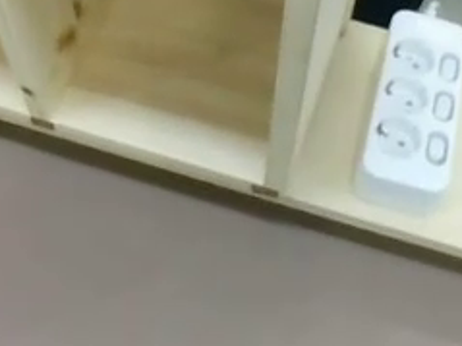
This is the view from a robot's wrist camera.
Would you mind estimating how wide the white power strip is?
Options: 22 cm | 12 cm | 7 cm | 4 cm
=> 7 cm
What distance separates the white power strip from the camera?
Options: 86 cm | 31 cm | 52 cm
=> 52 cm
